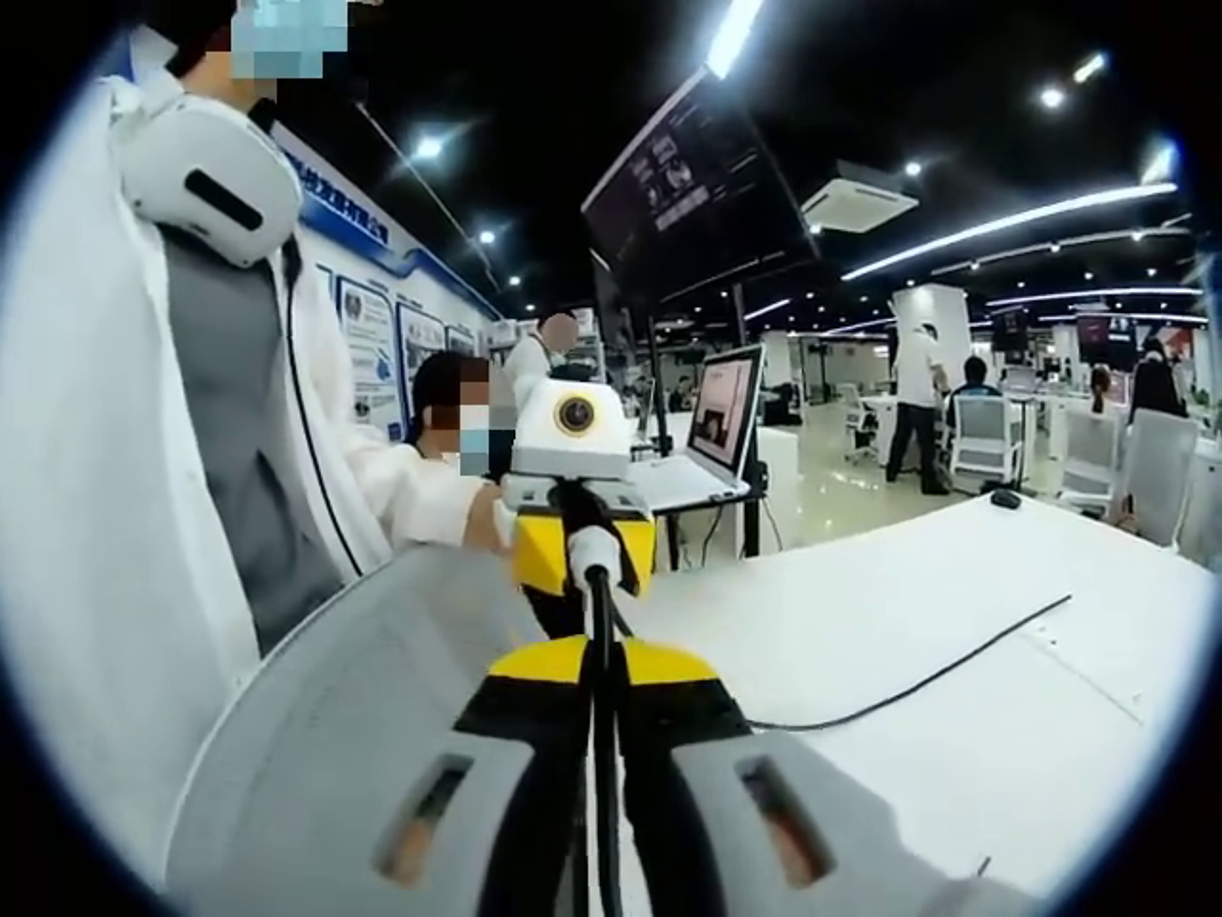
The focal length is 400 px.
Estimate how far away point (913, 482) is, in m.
3.032
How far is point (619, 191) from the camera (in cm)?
71.4
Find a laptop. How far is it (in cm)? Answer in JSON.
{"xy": [701, 476], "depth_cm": 76.6}
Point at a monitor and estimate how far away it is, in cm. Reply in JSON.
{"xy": [722, 419], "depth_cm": 75.4}
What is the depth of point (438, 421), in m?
0.779
